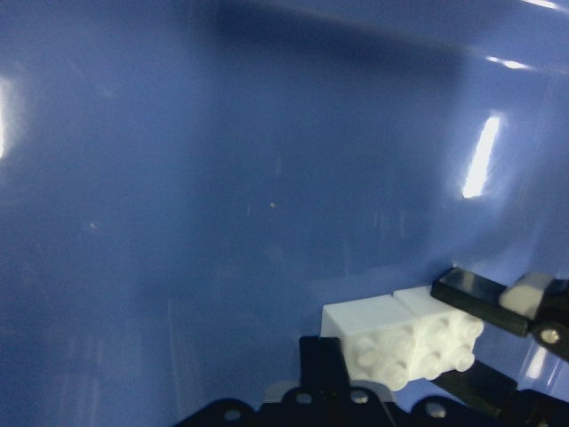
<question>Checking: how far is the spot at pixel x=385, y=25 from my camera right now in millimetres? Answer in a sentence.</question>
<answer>The camera is separated from the spot at pixel x=385, y=25 by 135 mm.</answer>
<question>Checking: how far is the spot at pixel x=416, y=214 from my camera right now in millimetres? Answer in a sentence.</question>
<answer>The camera is separated from the spot at pixel x=416, y=214 by 168 mm.</answer>
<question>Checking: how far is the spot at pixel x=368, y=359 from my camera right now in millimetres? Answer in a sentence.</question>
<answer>The camera is separated from the spot at pixel x=368, y=359 by 155 mm.</answer>
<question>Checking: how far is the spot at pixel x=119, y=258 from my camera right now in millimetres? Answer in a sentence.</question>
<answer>The camera is separated from the spot at pixel x=119, y=258 by 133 mm.</answer>
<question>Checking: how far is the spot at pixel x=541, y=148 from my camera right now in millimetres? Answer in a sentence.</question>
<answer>The camera is separated from the spot at pixel x=541, y=148 by 180 mm.</answer>
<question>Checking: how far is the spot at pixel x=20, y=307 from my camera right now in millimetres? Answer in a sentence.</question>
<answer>The camera is separated from the spot at pixel x=20, y=307 by 127 mm.</answer>
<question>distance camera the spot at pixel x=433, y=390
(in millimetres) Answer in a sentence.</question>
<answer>In this image, the depth of the spot at pixel x=433, y=390 is roughly 212 mm.</answer>
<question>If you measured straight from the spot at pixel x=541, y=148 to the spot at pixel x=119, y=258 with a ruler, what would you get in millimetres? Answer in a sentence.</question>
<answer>Measured point to point, the spot at pixel x=541, y=148 and the spot at pixel x=119, y=258 are 177 mm apart.</answer>
